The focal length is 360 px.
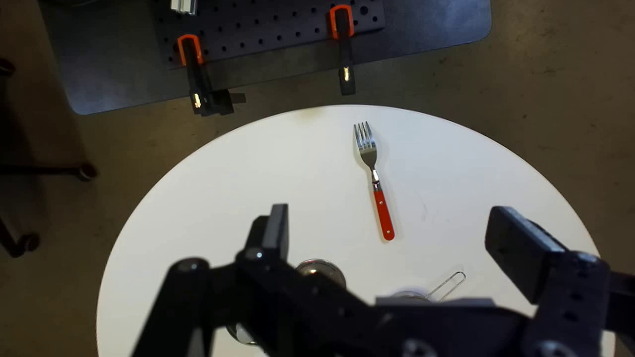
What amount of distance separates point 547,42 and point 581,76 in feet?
0.548

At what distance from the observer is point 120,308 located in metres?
0.653

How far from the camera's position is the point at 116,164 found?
1.420 meters

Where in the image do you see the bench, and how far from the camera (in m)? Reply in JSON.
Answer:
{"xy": [223, 199], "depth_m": 0.600}

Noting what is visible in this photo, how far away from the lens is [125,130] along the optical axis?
138.8 cm

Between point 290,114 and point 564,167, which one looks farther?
point 564,167

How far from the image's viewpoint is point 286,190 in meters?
0.590

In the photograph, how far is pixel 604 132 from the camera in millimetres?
1271

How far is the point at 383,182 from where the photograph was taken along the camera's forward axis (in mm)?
579

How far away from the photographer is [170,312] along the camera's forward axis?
89mm

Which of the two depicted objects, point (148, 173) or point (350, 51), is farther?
point (148, 173)

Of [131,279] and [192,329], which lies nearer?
[192,329]

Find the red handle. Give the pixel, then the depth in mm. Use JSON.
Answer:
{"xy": [382, 215], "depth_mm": 575}

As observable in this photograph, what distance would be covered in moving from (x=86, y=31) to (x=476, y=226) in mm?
656

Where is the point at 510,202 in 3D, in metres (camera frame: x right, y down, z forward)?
(0.304, 0.036, 0.577)

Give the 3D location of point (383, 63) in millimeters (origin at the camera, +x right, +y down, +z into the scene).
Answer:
(229, -409, 1276)

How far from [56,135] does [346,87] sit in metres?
1.387

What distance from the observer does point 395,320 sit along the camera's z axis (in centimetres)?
8.0

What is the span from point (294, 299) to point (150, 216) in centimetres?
59.7
